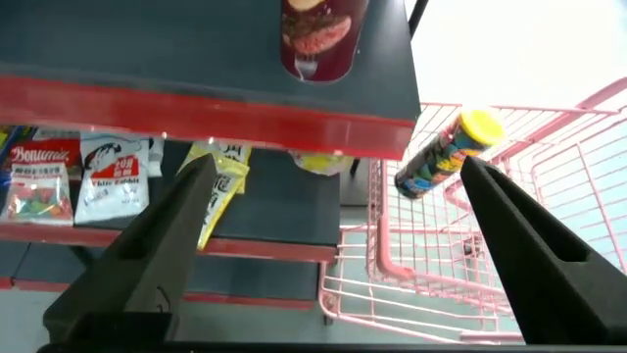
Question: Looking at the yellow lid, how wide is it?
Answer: The yellow lid: about 6.2 centimeters.

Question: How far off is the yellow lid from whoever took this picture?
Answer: About 44.0 centimeters from the camera.

